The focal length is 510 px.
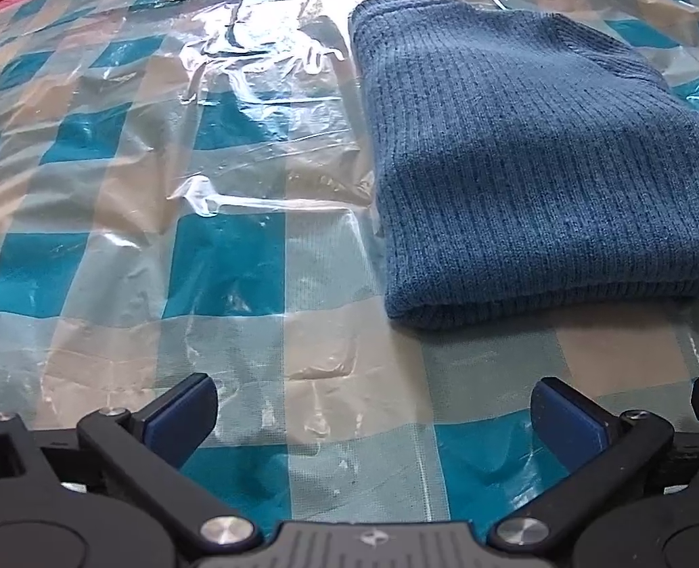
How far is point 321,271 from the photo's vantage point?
8.62 inches

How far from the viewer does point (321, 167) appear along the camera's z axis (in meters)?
0.26

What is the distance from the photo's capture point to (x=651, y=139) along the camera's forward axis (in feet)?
0.60

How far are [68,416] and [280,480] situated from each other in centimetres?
9.1

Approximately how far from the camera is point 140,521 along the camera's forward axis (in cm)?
6.1

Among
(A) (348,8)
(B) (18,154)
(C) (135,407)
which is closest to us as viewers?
(C) (135,407)

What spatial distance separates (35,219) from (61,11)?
1.216 feet

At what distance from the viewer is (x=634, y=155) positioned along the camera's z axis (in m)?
0.18

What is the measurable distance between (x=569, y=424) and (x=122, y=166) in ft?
0.85

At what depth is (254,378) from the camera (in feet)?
0.62

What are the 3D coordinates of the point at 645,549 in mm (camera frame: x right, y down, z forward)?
(38, 35, 50)

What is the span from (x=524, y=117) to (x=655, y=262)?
0.08 metres

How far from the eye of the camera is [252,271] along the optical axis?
221 millimetres

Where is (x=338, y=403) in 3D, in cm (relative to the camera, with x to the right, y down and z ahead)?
(-0.4, 4.4, 18.2)

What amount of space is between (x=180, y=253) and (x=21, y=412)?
10.5cm

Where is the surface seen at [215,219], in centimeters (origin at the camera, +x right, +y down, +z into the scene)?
(-6.5, -3.1, 23.9)

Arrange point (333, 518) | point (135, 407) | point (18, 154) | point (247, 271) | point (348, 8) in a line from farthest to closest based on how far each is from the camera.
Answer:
point (348, 8) > point (18, 154) > point (247, 271) > point (135, 407) > point (333, 518)

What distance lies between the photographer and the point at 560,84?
0.717 feet

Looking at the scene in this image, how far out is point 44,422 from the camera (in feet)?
0.57

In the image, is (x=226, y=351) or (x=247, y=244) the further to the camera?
(x=247, y=244)

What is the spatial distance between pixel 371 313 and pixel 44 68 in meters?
0.35

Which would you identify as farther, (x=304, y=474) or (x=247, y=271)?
(x=247, y=271)

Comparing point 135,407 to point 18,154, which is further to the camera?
point 18,154
